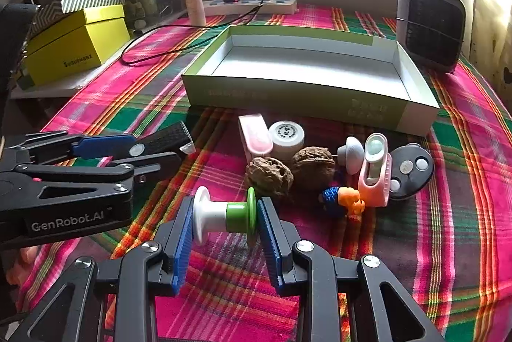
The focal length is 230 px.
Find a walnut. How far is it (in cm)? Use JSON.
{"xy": [312, 166], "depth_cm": 13.1}
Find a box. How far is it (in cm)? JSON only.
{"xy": [343, 76], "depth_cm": 22.3}
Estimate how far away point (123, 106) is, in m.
0.257
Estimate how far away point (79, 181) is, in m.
0.095
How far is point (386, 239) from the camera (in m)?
0.106
